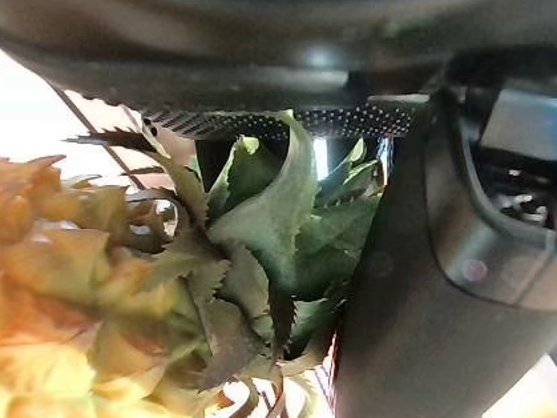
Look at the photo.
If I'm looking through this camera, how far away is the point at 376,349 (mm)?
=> 68 millimetres
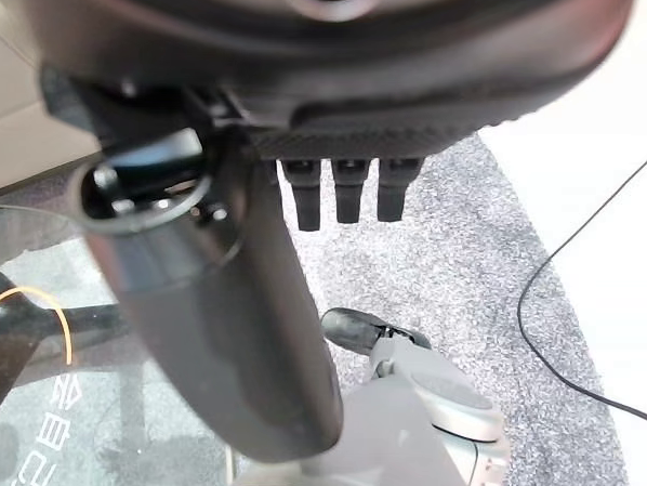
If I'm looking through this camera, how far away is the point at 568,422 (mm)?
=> 479 millimetres
